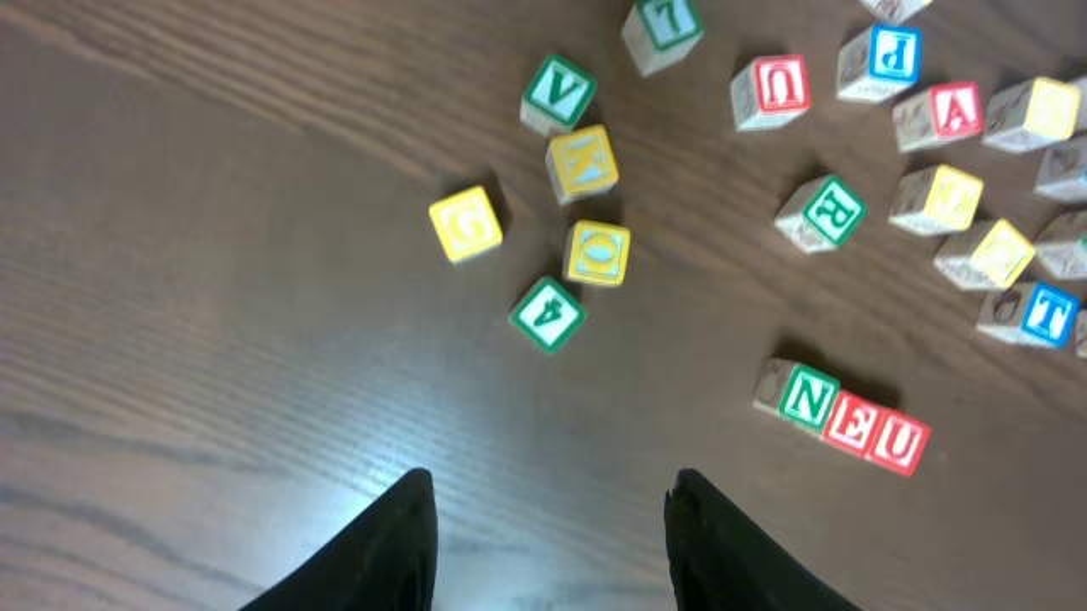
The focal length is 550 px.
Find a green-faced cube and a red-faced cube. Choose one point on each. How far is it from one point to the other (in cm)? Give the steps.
Green-faced cube: pixel (549, 313), depth ~ 28.7 cm
Red-faced cube: pixel (895, 450), depth ~ 30.7 cm
Difference in the image plane ~ 21.0 cm
Depth difference = 30.7 - 28.7 = 2.0 cm
Total distance = sqrt(difference in the image plane**2 + depth difference**2) = sqrt(21.0**2 + 2.0**2) = 21.1 cm
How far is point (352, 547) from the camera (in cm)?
6.6
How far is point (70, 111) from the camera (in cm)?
29.0
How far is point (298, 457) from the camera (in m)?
0.30
